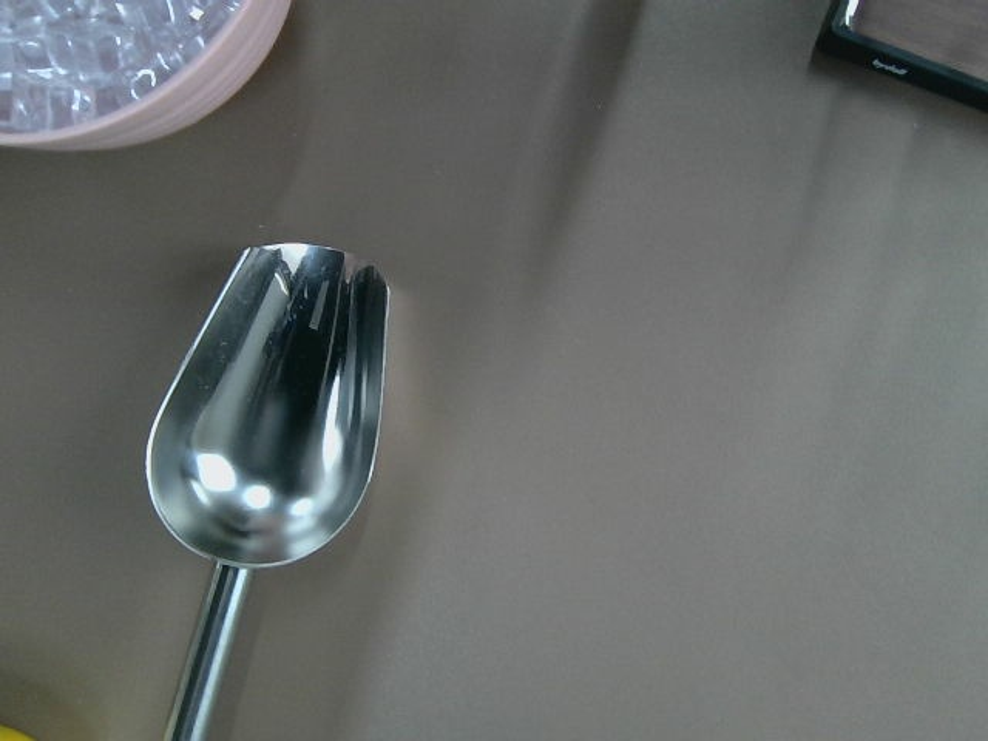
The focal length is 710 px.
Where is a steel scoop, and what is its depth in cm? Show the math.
Pixel: (280, 419)
Edges: (148, 440), (333, 537)
Size in pixels = sqrt((333 - 148)^2 + (537 - 440)^2) = 209 px
Physical size ≈ 8.9 cm
Distance from the camera = focal length * physical size / size in pixels = 710 * 8.9 / 209 = 30.2 cm
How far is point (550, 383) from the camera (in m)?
0.340
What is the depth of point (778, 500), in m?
0.337
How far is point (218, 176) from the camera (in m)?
0.343
